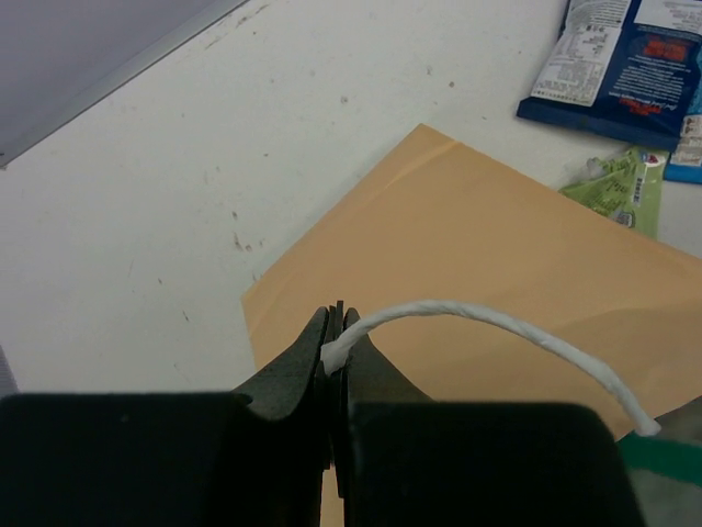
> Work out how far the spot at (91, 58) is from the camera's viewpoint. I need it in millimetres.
about 475 mm
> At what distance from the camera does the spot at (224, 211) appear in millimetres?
about 454 mm
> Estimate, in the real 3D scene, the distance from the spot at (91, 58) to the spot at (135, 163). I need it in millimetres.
about 128 mm
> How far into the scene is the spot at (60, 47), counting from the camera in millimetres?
about 447 mm
